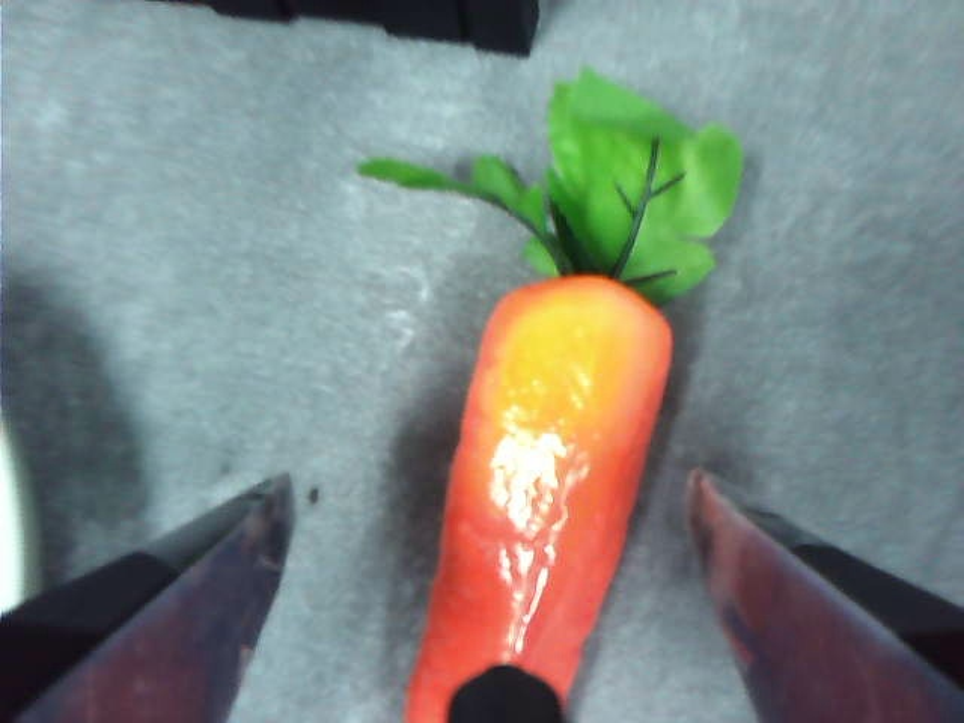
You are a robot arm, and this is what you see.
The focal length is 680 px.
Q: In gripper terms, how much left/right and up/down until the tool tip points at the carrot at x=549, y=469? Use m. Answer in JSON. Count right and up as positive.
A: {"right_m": 0.010, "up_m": 0.009}
